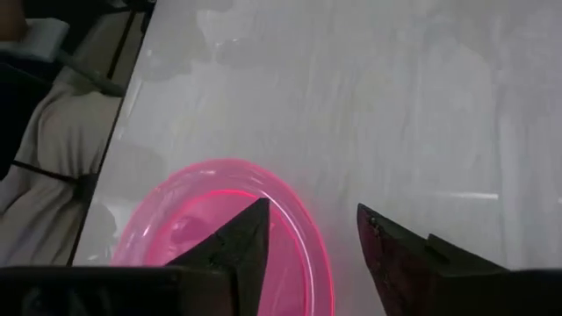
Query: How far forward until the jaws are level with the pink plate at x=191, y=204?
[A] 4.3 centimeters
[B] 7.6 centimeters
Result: [B]
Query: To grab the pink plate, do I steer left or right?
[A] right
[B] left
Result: [B]
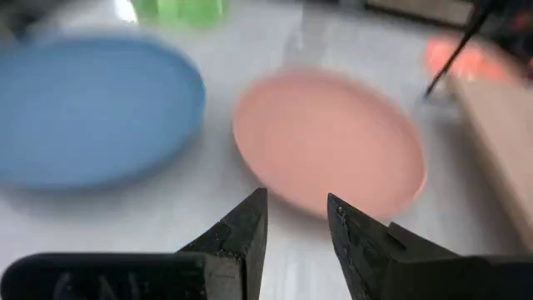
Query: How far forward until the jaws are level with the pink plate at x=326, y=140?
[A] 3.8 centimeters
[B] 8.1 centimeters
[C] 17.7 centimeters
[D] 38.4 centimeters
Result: [C]
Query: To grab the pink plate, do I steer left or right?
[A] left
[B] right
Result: [B]
